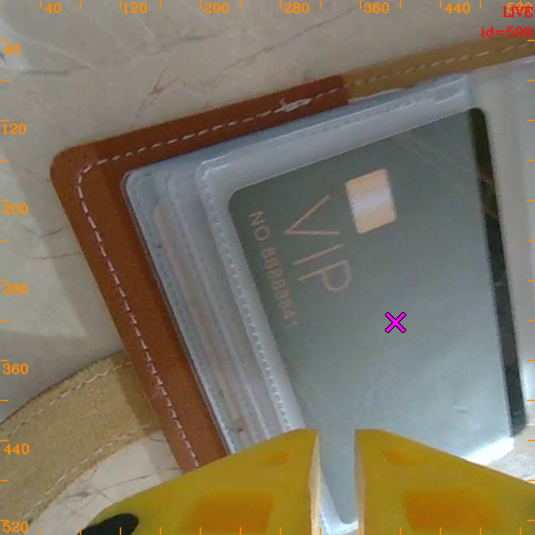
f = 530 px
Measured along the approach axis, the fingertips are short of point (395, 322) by 2.6 cm.
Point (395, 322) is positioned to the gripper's right.
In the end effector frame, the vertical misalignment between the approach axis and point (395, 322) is 1.1 cm up.
